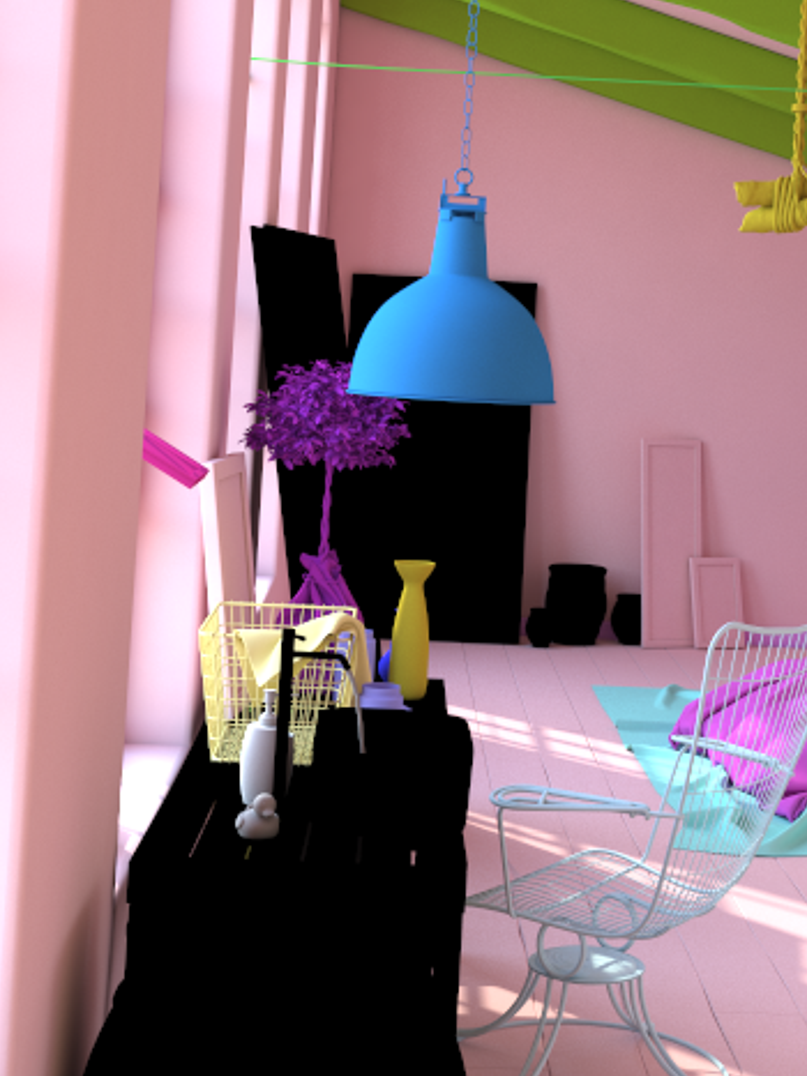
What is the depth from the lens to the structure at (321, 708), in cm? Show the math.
Edge pixels: (291, 627), (279, 810)
Physical span parallel to the image plane ~ 39.4 cm
Apparent span = sqrt((291 - 279)**2 + (810 - 627)**2) = 183 px
Focal length ~ 2040 px
Distance from the camera = focal length * physical span / apparent span = 2040 * 39.4 / 183 = 439.2 cm
